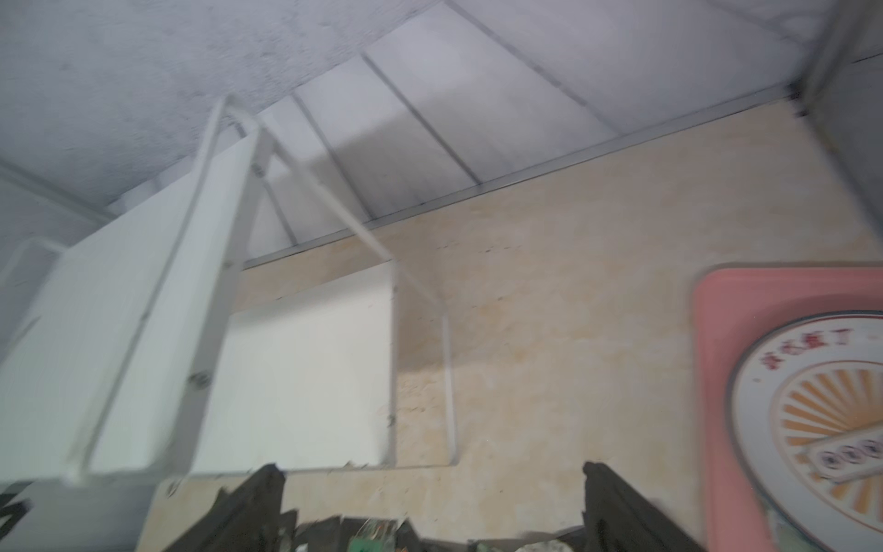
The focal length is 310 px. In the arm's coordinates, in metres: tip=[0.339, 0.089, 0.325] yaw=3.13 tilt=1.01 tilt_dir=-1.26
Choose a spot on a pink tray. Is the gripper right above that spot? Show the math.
Pink tray: pixel (716, 334)
Where the gripper would land: (560, 466)
Error right in the image ≈ 0.174 m
Error up in the image ≈ 0.117 m
Image right, in the arm's axes = (cos(yaw), sin(yaw)) = (cos(3.13), sin(3.13)) = (-1.000, 0.012)
Image up, in the arm's axes = (-sin(yaw), cos(yaw)) = (-0.012, -1.000)
Move = error right · image right + error up · image up = 0.174 · (-1.000, 0.012) + 0.117 · (-0.012, -1.000) = (-0.175, -0.115) m
Goal = tip + move = (0.339, 0.089) + (-0.175, -0.115) = (0.164, -0.026) m
Length of the move = √((-0.175)² + (-0.115)²) = 0.209 m
Lined up (within 0.02 m)? 0.209 ≥ 0.02, so no
